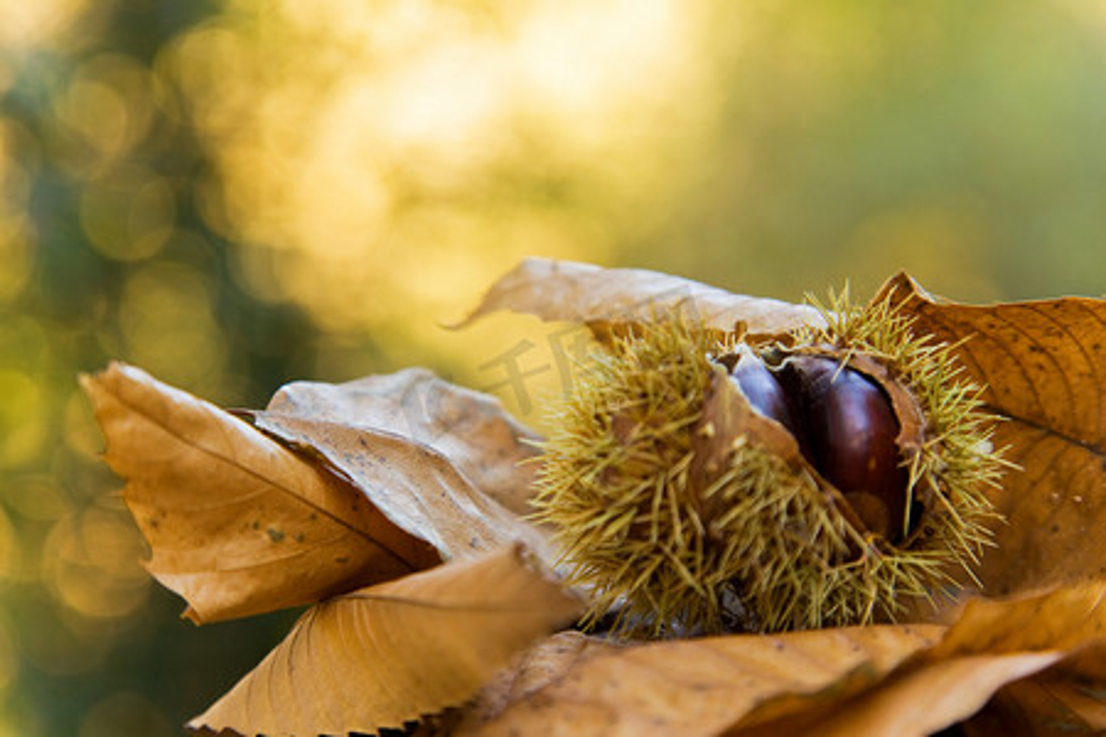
**Estimate depth: the spot at pixel (822, 406). Reply in plain English.**
The spot at pixel (822, 406) sits 22.3 cm from the camera.

**Of the dry brown leaf at (632, 298) and the brown chestnut at (851, 438), which is a longer way from the camera? Reply in plain English.**
Ranking the dry brown leaf at (632, 298) and the brown chestnut at (851, 438) by depth, the farther comes out as the dry brown leaf.

**What is the true 3D distance from the dry brown leaf at (632, 298) to the brown chestnut at (851, 438)? Reply in plain English.**
In the real scene, the dry brown leaf at (632, 298) and the brown chestnut at (851, 438) are separated by 7.1 cm, point to point.

